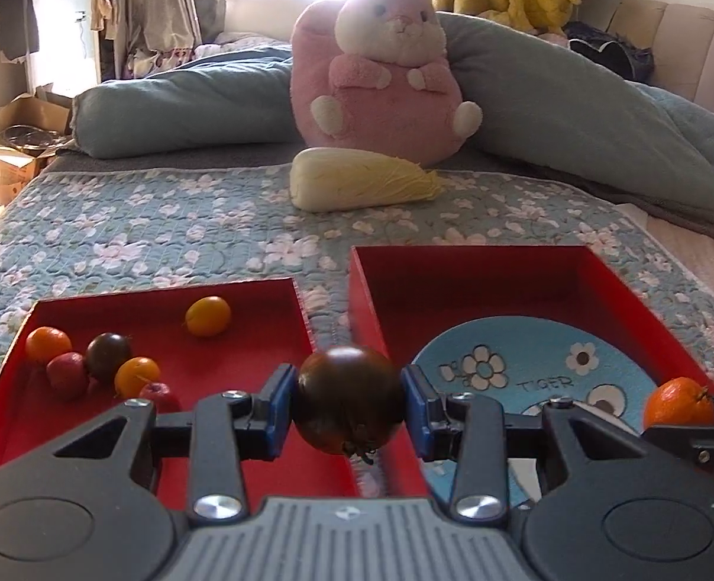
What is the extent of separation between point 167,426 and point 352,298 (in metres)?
0.257

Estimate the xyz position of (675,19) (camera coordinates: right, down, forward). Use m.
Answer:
(1.358, -1.117, 1.222)

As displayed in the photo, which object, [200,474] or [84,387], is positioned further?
[84,387]

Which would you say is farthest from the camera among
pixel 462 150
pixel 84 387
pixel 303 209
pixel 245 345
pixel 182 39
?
pixel 182 39

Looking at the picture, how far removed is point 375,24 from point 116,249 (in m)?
0.514

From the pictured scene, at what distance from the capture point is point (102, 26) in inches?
61.16

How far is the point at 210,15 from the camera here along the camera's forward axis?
6.380ft

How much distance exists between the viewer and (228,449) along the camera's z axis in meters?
0.080

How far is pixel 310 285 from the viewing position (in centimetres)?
42.8

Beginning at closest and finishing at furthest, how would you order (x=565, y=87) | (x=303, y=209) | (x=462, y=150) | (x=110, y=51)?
(x=303, y=209) → (x=565, y=87) → (x=462, y=150) → (x=110, y=51)

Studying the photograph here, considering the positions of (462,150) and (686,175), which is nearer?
(686,175)

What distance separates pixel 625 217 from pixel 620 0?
74.47 inches

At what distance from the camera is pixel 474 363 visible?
32.6 centimetres

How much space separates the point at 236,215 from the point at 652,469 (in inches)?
21.27

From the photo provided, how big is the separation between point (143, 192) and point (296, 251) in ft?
0.979

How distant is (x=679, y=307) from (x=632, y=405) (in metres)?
0.218

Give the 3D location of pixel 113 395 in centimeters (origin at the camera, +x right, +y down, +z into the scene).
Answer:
(-17.8, 7.9, 28.3)

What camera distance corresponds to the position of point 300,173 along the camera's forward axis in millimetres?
547

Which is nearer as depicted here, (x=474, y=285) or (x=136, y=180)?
(x=474, y=285)

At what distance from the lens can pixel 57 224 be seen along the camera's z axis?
49.7cm

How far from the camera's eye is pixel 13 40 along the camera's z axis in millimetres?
1391

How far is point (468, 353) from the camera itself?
12.90 inches

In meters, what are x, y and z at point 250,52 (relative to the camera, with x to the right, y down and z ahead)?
(-0.243, -0.542, 0.885)
